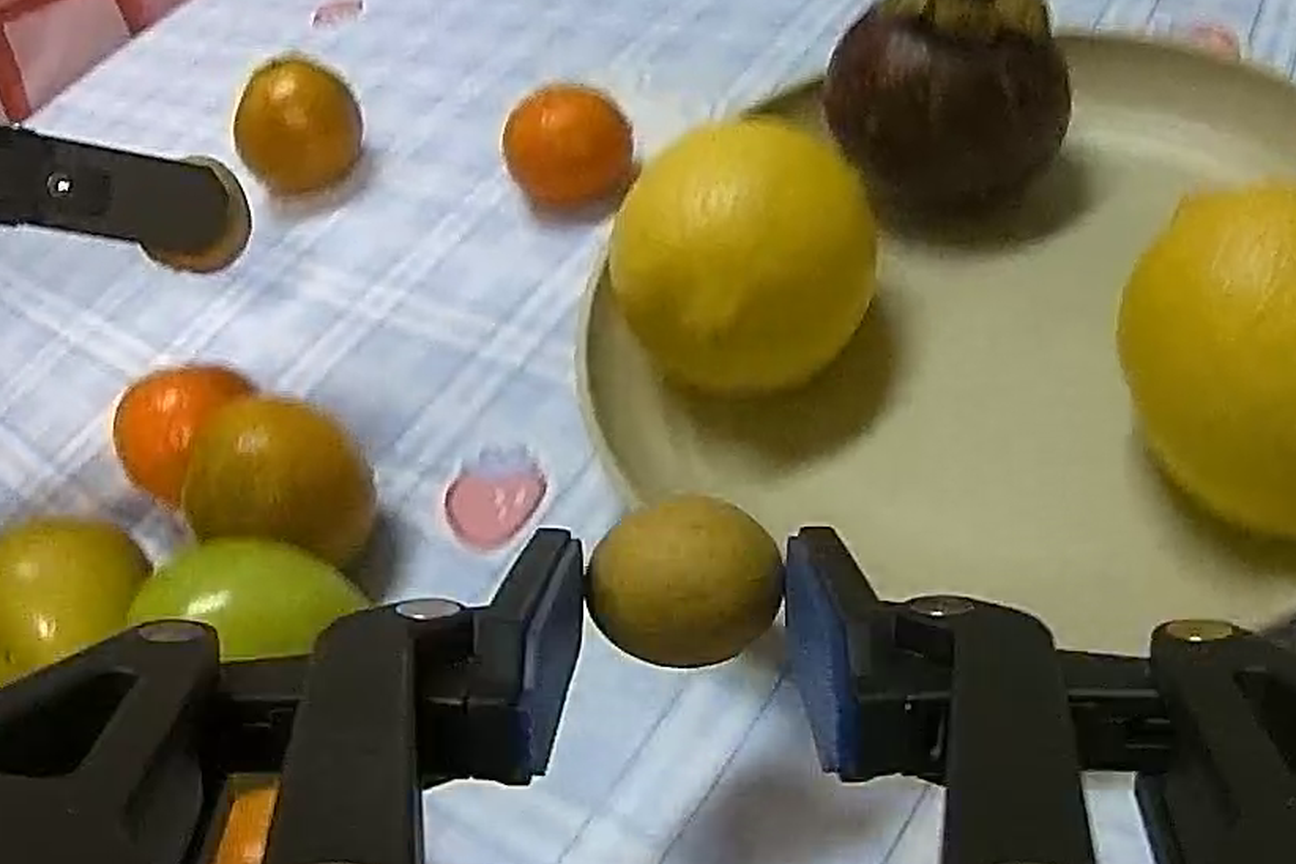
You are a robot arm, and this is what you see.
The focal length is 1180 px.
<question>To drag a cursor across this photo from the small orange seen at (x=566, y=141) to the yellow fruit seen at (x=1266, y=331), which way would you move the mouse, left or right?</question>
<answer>right</answer>
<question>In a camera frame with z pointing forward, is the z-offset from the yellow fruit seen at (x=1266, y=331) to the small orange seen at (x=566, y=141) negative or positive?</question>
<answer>positive</answer>
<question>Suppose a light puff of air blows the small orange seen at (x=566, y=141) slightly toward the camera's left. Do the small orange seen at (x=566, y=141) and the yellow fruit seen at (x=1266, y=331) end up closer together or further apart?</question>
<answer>further apart</answer>
